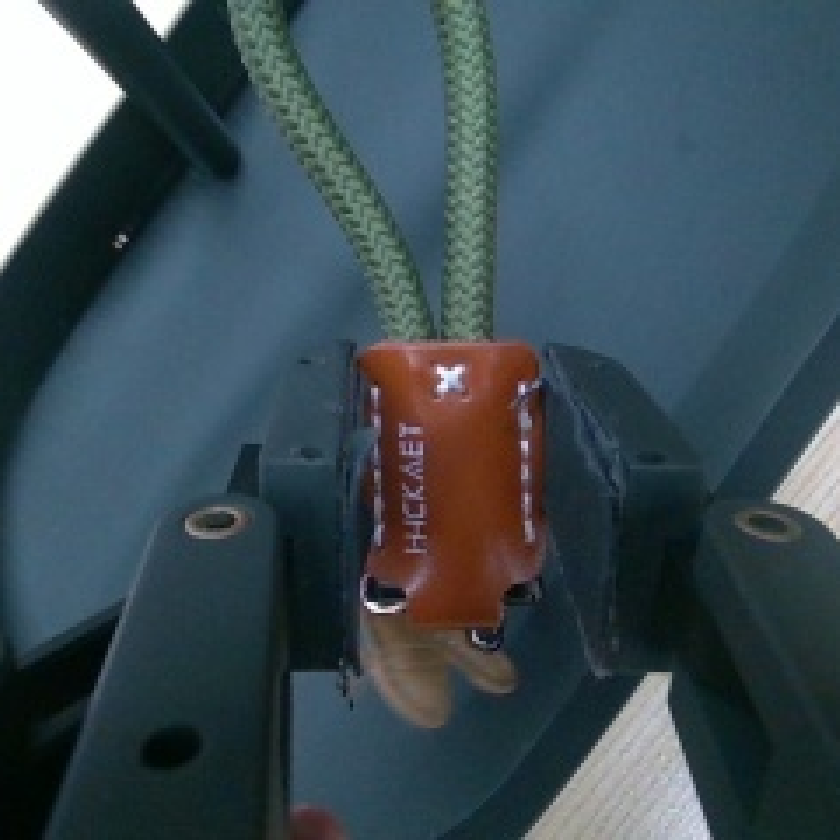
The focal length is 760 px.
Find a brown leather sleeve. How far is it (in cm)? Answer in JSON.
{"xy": [456, 393], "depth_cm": 10.1}
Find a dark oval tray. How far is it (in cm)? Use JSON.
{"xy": [754, 145], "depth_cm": 17.4}
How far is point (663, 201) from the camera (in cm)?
17.6
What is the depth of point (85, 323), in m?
0.19
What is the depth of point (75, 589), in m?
0.18
